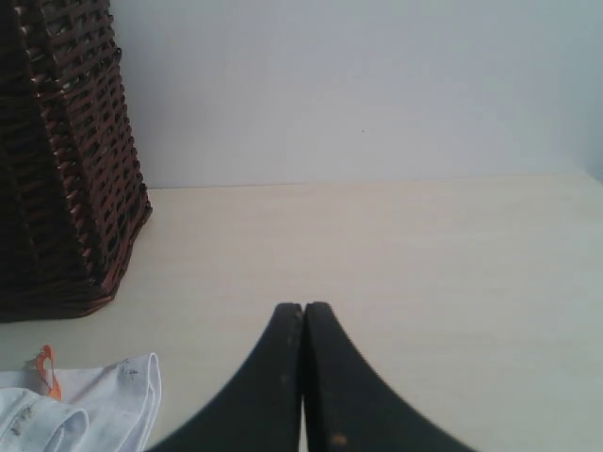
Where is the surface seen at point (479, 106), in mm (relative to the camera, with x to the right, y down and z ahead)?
(227, -126, 594)

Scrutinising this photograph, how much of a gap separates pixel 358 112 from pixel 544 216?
0.852ft

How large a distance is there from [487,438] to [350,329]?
134mm

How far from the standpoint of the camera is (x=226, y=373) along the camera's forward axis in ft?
1.218

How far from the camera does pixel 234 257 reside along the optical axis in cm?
51.2

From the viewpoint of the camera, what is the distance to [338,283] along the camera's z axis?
465mm

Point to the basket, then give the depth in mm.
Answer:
(62,151), 383 mm

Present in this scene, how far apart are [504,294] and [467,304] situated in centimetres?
4.0

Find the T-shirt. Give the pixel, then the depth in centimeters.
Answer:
(86, 405), 32.8 centimeters

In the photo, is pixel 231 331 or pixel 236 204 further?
pixel 236 204

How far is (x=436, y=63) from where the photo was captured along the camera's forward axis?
56.3cm

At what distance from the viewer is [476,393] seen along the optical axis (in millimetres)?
348

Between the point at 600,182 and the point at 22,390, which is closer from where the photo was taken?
the point at 22,390

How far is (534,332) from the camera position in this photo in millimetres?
400

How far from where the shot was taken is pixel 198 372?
37.3 centimetres

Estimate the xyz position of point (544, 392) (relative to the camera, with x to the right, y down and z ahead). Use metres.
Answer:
(0.180, 0.138, 0.347)

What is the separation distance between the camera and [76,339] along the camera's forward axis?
40.9cm

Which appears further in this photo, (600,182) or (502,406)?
(600,182)

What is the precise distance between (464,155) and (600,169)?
0.638ft
